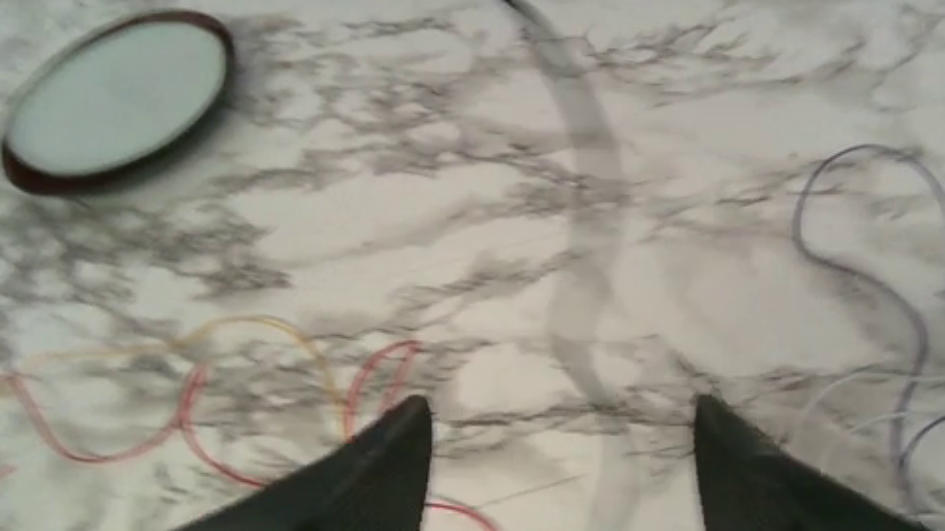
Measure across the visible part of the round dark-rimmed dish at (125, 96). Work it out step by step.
True size ≈ 19.8 cm
Edges: (1, 162), (232, 47)
Size in the image = √((232 - 1)² + (162 - 47)²) = 258 px
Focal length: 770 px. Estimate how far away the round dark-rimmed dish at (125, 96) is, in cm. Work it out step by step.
Depth = focal length · true size / size in the image = 770 · 19.8 / 258 = 59.1 cm
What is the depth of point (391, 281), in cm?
48.3
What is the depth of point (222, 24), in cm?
61.7
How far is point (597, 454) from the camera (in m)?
0.397
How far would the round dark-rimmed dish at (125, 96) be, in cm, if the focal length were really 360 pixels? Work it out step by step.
Depth = focal length · true size / size in the image = 360 · 19.8 / 258 = 27.6 cm
